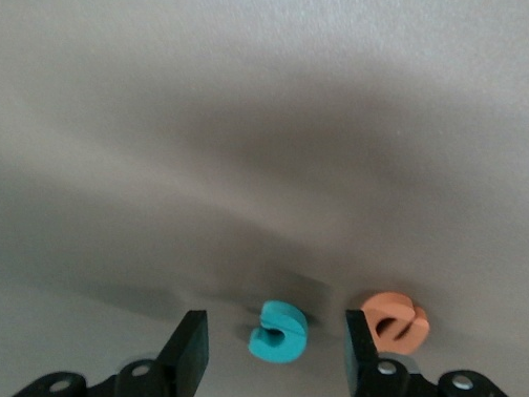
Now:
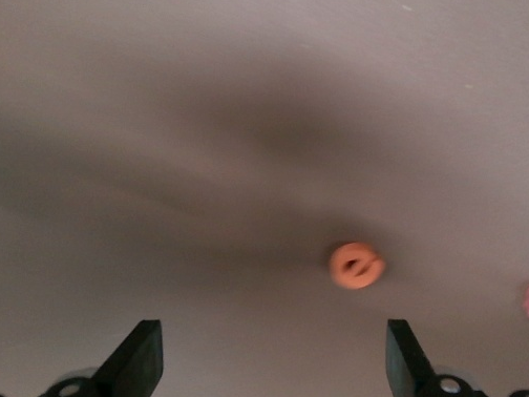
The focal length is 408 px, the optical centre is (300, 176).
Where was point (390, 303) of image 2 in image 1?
hidden
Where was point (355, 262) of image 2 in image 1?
[392, 320]
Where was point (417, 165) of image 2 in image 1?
[475, 180]
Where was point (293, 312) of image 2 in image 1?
[307, 387]
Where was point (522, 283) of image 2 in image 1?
out of view
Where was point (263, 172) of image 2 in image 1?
[255, 198]
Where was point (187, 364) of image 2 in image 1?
out of view
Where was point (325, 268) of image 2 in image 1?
hidden
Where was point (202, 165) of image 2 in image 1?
[169, 190]
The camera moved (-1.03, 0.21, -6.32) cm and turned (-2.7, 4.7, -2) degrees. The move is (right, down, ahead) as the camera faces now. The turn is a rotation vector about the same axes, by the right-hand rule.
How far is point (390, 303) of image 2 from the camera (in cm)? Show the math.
Match in image 1: hidden, so can't triangulate
Depth by eye ≈ 24.4 cm
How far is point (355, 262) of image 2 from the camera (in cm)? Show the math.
Match in image 1: (392, 320)
Lens distortion: small
Corrected for the turn = (392, 320) rotated by (2.7, -4.7, 2) degrees = (352, 299)
Disparity in y = 299 - 262 = 37 px
Pixels from centre = 299 - 176 = 123 px
Depth = (focal length · move down - pixels from centre · move ahead) / disparity = (408 · 0.21 - 123 · (-6.32)) / 37 = (85.68 - (-777.36)) / 37 = 863.04 / 37 = 23.3 cm
